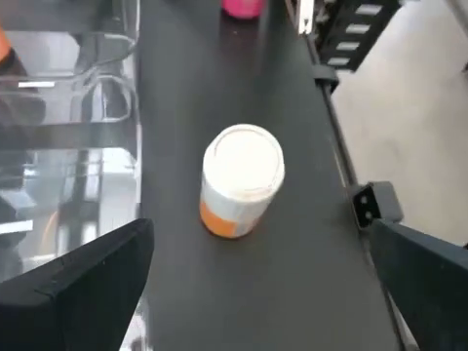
Under 11 inches from my fingertips to the can at pixel (243, 181)? (Y/N)
=> Y
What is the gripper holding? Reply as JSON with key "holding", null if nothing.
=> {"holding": null}
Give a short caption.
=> Gripper above a small bottle on a dark table
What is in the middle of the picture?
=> A pill bottle with a white cap
